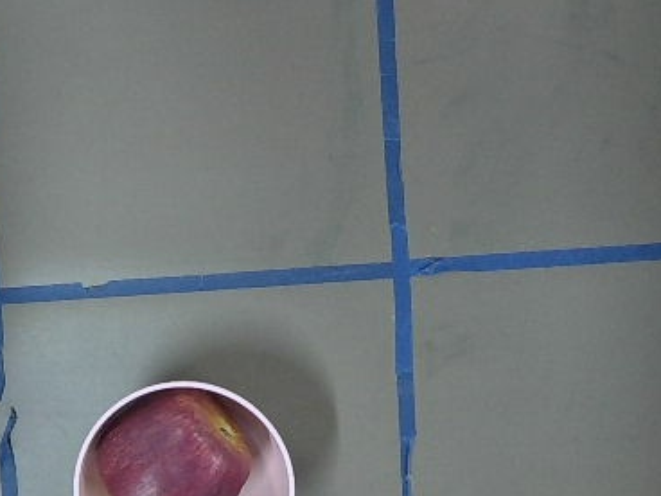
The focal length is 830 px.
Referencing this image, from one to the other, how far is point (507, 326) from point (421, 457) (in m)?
0.093

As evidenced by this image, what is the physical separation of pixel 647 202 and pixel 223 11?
10.51 inches

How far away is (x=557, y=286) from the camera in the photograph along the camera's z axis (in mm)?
497

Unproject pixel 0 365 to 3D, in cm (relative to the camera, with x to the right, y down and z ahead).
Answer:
(-19.6, 7.0, 48.0)

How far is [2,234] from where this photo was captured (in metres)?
0.476

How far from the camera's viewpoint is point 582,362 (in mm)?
500

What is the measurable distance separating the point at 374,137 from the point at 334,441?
18.1 centimetres

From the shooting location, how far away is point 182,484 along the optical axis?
45.3cm

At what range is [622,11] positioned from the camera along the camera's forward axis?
0.491 meters

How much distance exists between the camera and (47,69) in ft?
1.552

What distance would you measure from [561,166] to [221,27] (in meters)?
0.210

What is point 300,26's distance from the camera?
0.481 meters

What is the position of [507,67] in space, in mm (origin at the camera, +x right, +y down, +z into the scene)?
(100, -103, 489)

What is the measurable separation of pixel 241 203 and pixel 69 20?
143 millimetres

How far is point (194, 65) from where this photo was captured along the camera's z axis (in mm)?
478

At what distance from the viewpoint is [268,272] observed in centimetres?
48.8

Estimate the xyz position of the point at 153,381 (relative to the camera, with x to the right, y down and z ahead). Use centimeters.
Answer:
(-10.5, 8.0, 48.9)

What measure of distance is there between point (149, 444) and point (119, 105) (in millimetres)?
194
